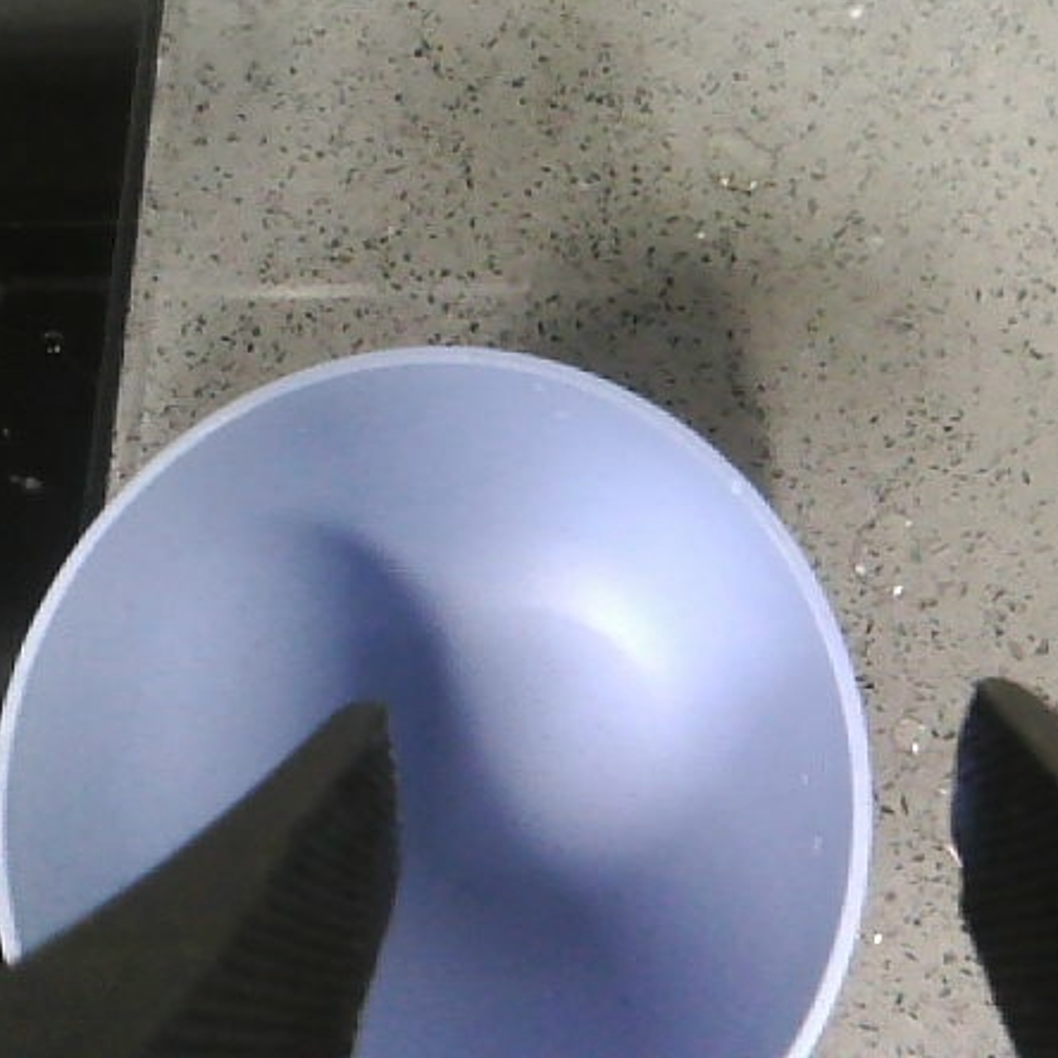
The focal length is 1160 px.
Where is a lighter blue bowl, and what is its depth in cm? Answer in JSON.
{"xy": [487, 544], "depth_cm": 25.5}
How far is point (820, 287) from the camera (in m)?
0.274
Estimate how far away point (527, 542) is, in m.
0.255
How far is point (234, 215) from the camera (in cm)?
29.5
